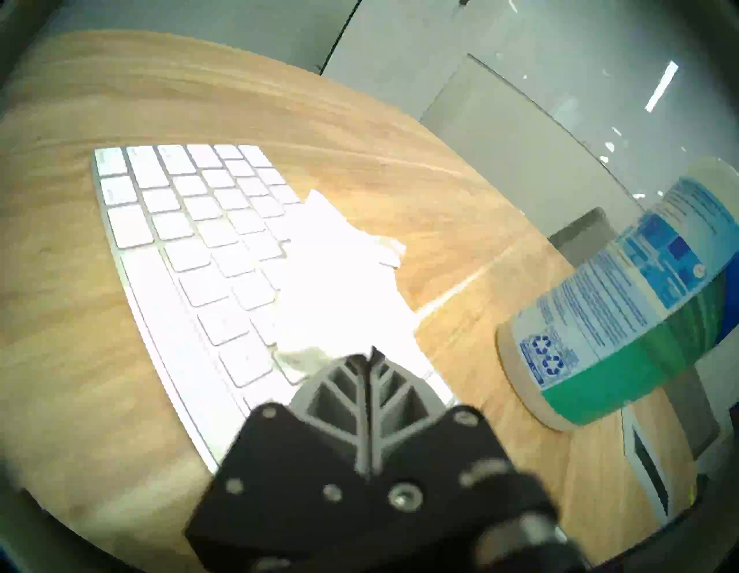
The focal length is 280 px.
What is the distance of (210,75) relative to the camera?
10.56 inches

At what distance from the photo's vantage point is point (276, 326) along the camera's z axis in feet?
0.400

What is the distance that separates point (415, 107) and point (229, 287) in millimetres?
2674

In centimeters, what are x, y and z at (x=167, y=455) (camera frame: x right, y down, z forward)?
(-6.3, 5.6, 7.6)

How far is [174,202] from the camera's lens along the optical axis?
0.133m

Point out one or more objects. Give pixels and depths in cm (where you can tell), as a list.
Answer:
- keyboard (191, 248): 12.3 cm
- wipe (340, 279)

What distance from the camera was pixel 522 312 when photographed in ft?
0.733

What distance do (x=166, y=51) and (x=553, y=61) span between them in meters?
2.748

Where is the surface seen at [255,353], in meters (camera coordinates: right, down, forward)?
(-0.044, 0.030, 0.110)

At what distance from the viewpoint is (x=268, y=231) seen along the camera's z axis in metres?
0.155

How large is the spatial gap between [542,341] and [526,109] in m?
2.632

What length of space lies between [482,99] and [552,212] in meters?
1.140

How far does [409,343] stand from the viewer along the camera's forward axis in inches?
6.13

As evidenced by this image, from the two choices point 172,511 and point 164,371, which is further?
point 164,371

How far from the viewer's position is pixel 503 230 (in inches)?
19.76

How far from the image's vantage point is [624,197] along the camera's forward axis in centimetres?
176.9

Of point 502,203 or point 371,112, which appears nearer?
point 371,112

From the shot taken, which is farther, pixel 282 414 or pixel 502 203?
pixel 502 203
